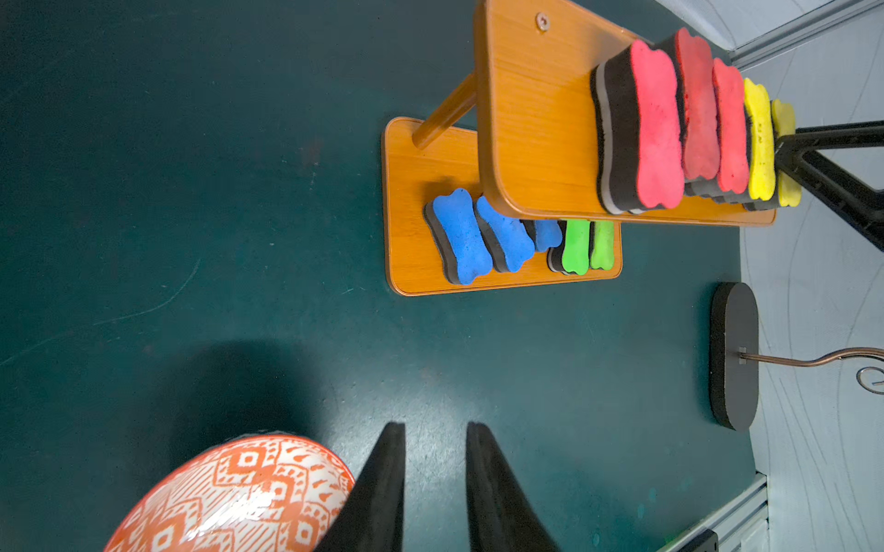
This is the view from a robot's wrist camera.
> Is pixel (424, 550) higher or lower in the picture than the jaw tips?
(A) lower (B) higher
A
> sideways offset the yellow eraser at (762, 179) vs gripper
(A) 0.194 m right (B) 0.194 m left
A
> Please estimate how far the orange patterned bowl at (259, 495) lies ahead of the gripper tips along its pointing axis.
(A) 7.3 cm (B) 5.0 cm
B
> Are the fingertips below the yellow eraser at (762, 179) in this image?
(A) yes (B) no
A
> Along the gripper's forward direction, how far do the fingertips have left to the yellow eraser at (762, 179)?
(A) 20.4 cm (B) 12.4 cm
B
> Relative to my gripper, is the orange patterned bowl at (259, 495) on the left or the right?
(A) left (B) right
A
